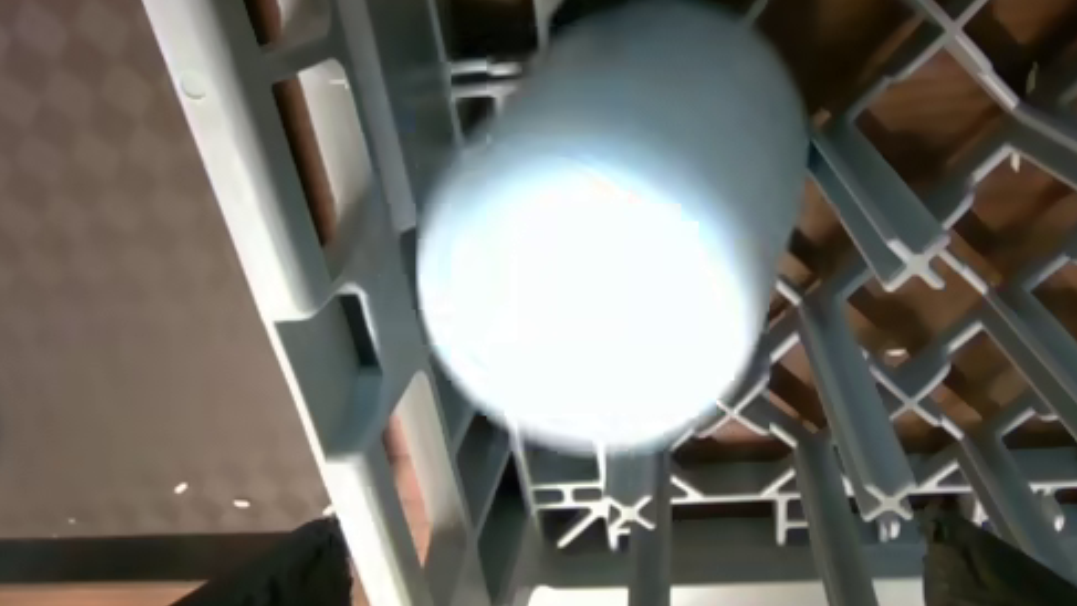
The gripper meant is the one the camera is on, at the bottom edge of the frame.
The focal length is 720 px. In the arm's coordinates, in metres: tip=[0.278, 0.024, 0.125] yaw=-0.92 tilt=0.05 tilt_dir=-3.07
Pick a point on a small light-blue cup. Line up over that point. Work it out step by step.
Small light-blue cup: at (607, 231)
Where the gripper would land: (625, 458)
Error right in the image ≈ -0.003 m
Error up in the image ≈ 0.039 m
Image right, in the arm's axes = (cos(yaw), sin(yaw)) = (cos(-0.92), sin(-0.92)) = (0.606, -0.796)
Image up, in the arm's axes = (-sin(yaw), cos(yaw)) = (0.796, 0.606)
Move = error right × image right + error up × image up = -0.003 × (0.606, -0.796) + 0.039 × (0.796, 0.606) = (0.029, 0.026) m
New position = tip + move = (0.278, 0.024) + (0.029, 0.026) = (0.307, 0.050) m
Length of the move = √(0.029² + 0.026²) = 0.039 m
Lined up before moving (within 0.02 m)? 0.039 ≥ 0.02, so no
